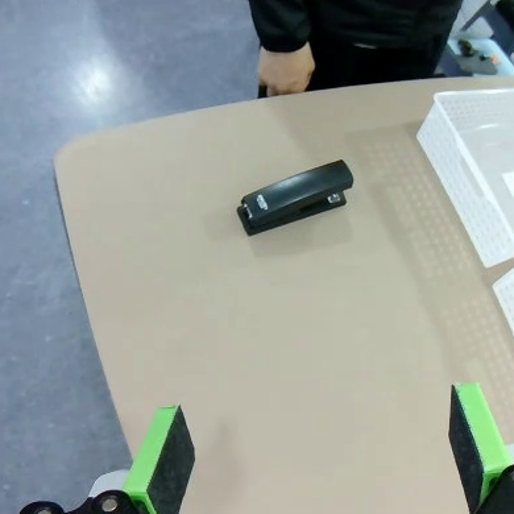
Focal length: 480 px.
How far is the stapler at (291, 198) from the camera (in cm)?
48.4
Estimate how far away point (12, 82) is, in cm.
151.5
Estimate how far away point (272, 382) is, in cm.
43.6
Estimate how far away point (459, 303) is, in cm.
51.1
